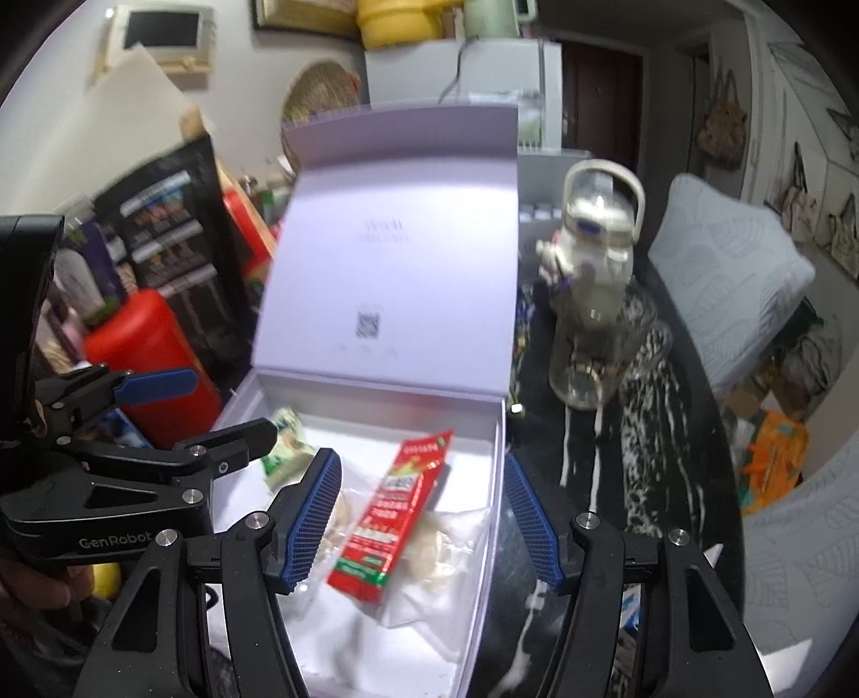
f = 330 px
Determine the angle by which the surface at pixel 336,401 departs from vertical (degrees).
2 degrees.
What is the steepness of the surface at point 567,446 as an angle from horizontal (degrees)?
0 degrees.
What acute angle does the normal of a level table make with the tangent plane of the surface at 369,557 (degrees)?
53 degrees.
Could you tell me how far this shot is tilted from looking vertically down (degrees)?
49 degrees.
